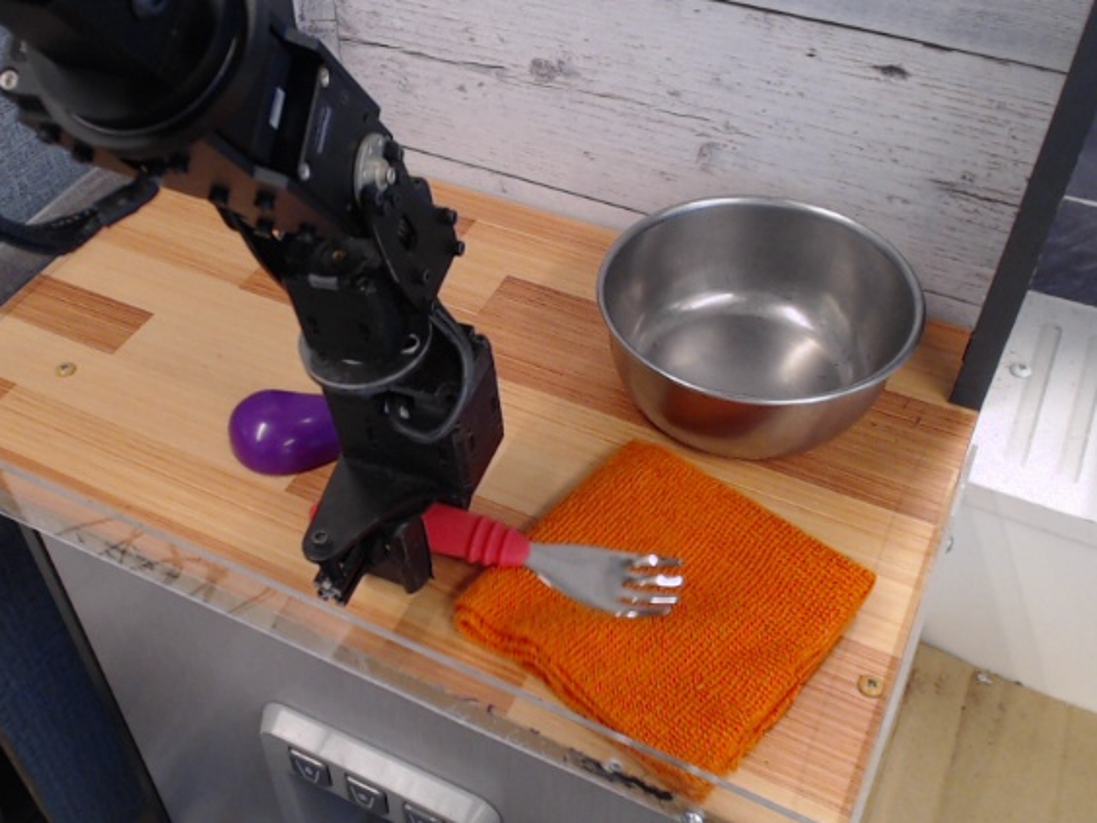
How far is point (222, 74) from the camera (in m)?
0.219
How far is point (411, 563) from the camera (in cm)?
38.9
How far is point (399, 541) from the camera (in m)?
0.377
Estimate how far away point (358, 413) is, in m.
0.356
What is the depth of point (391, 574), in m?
0.416
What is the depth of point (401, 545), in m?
0.379
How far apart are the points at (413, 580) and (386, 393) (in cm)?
8.6
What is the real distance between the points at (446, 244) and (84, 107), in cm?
13.8
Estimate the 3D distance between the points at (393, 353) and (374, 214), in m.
0.058
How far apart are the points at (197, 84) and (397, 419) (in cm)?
15.1
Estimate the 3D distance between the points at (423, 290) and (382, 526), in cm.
8.6
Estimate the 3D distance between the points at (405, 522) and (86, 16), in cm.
21.8
